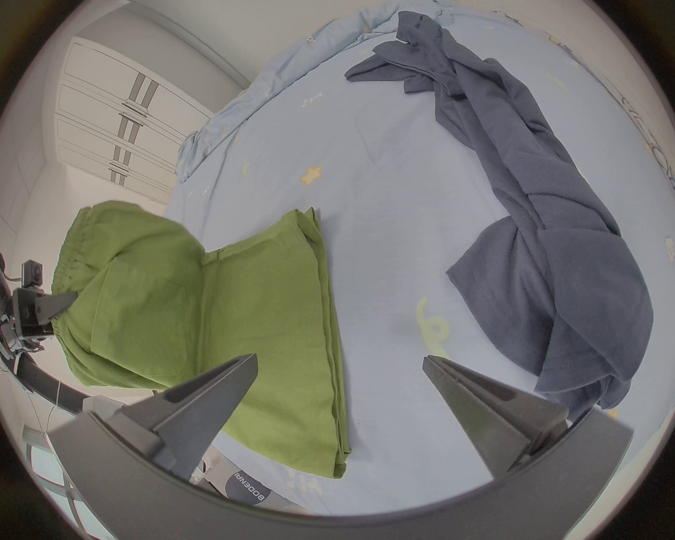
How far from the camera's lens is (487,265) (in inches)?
4.31

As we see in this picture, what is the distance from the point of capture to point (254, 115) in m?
0.448

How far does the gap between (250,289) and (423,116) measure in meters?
0.312

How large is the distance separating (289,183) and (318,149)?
0.066 metres

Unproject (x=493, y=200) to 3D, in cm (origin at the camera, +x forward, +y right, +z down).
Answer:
(12.1, 13.5, -6.0)

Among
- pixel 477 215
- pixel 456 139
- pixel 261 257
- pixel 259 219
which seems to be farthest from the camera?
pixel 259 219

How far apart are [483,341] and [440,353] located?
1.33 inches

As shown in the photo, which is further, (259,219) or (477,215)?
(259,219)

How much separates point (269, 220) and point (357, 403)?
24.9 cm

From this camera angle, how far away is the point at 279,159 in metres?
0.283

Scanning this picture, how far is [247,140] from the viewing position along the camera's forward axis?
395 mm

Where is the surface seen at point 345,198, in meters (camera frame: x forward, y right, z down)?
(0.194, 0.009, -0.080)

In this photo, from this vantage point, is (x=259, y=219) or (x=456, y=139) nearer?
(x=456, y=139)

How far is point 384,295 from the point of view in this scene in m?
0.152

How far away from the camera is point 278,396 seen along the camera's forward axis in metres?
0.173

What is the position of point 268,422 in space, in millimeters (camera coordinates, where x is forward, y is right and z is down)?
(165, -79, 175)

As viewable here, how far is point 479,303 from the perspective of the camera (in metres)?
0.110

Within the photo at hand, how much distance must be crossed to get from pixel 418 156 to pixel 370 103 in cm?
14.7

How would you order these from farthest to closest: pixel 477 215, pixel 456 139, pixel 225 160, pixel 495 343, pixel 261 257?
pixel 225 160
pixel 261 257
pixel 456 139
pixel 477 215
pixel 495 343

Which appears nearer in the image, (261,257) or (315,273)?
(315,273)

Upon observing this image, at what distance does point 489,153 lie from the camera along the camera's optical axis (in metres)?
0.118

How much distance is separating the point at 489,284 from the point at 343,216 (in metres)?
0.148

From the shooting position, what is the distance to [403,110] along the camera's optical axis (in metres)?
0.185
